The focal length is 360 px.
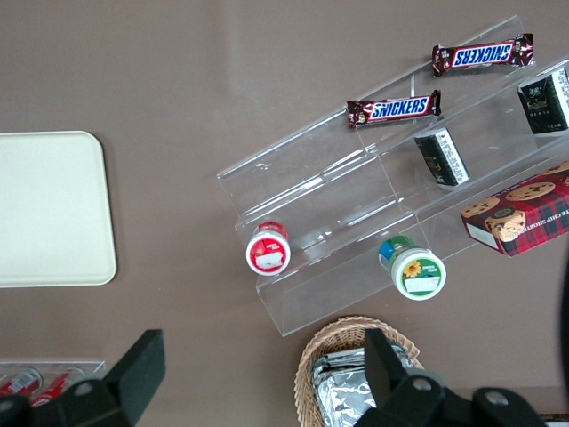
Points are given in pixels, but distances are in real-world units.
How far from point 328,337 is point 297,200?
238 mm

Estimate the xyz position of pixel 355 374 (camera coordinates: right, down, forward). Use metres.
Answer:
(0.098, 0.248, 0.534)

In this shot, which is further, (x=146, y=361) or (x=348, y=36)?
(x=348, y=36)

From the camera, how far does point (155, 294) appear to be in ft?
1.986

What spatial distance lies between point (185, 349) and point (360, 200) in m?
0.399

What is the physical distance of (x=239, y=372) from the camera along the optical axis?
2.066ft

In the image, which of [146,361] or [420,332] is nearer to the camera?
[146,361]

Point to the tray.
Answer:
(50,209)

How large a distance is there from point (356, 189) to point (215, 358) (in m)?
0.384

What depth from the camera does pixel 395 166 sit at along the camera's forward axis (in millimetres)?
565

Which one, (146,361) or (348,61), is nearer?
(146,361)

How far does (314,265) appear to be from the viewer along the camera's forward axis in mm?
556

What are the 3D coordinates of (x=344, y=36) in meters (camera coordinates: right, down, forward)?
(0.081, -0.260, 0.529)

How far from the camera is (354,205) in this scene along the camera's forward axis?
0.578 meters

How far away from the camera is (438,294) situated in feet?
1.980

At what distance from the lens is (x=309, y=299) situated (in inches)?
20.73

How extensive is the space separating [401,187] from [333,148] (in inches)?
5.03

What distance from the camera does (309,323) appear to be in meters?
0.503
